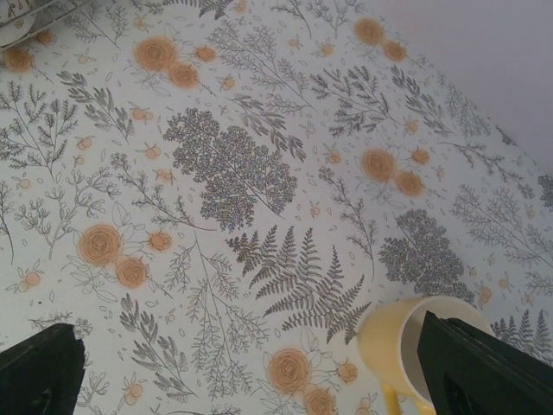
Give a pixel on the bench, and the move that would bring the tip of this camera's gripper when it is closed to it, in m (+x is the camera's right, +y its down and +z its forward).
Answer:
[229,104], offset (-0.048, -0.149, 0.315)

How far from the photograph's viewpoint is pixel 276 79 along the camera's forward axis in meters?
0.430

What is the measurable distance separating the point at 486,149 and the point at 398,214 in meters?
0.150

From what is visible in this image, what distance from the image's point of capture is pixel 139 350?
12.80 inches

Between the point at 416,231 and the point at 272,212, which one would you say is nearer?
the point at 272,212

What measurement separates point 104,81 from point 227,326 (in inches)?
11.27

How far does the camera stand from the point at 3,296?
0.313 m

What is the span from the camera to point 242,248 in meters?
0.369

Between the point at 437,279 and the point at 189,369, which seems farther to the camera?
the point at 437,279

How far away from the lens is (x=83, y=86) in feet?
1.250

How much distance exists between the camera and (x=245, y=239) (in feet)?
1.222

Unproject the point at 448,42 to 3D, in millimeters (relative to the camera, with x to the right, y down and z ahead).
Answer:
(202, -195, 452)

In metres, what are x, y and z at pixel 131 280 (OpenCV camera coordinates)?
(-0.136, 0.069, 0.340)

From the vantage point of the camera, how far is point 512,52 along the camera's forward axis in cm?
40.9

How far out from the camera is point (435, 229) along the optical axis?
0.418 m

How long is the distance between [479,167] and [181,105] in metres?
0.354

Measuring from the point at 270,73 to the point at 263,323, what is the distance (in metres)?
0.278
